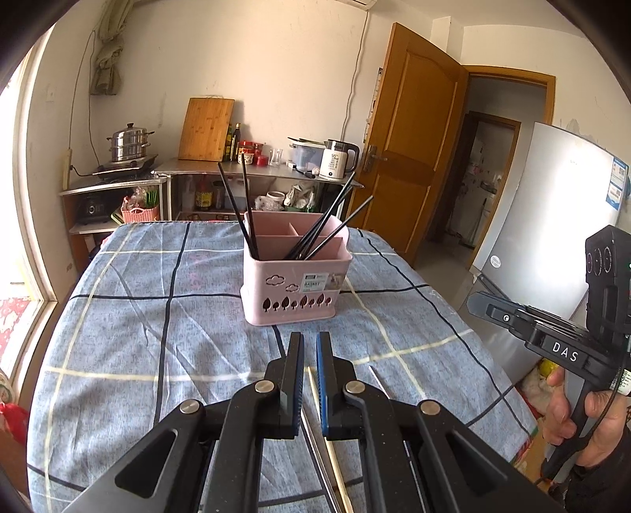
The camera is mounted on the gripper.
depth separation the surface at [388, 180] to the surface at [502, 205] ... 0.52 m
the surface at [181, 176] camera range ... 1.26 m
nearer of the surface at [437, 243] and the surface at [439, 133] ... the surface at [439, 133]
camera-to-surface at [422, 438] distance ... 0.06 m
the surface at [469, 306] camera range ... 0.17 m
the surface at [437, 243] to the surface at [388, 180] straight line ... 2.00 m
